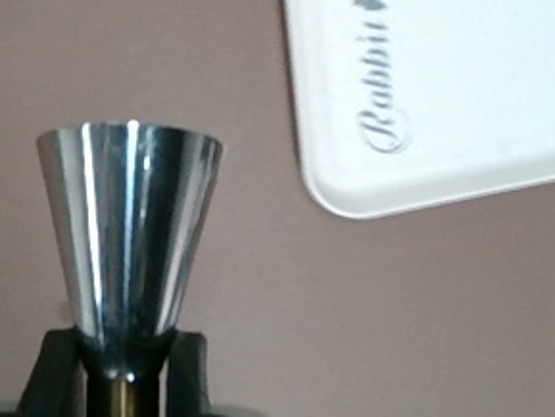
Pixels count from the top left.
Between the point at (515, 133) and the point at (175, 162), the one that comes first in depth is the point at (175, 162).
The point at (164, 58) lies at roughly 36 cm from the camera.
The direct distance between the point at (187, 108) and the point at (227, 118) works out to 2 cm.
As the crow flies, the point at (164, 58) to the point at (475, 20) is 16 cm.
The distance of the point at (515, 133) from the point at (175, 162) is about 32 cm.
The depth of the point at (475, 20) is 40 cm.
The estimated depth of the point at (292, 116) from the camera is 39 cm.
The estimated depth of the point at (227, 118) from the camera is 38 cm.
